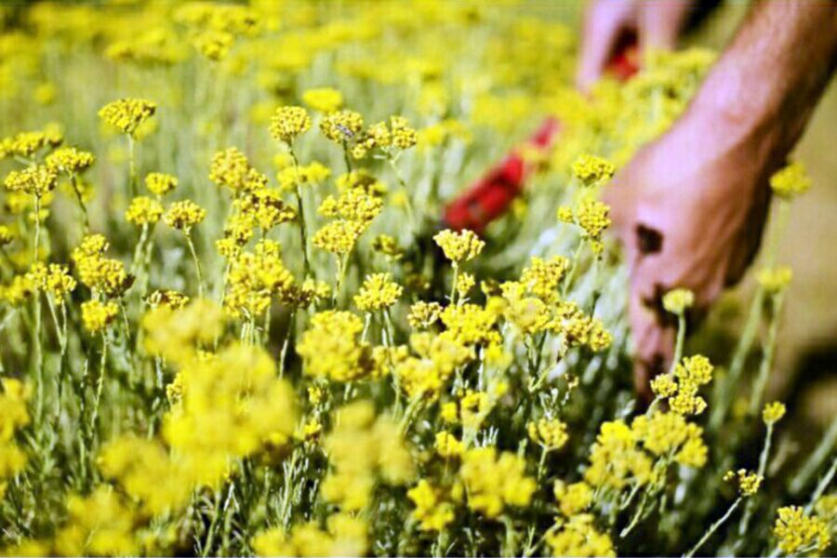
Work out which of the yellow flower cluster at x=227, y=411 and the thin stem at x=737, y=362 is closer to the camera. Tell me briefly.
The closer one is the yellow flower cluster.
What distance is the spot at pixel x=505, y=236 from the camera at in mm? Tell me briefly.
Estimated at 829 millimetres.
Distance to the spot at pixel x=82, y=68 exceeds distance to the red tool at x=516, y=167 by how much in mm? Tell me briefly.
by 188 millimetres
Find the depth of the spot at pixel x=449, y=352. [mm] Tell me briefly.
The camera is 483 millimetres from the spot at pixel x=449, y=352.
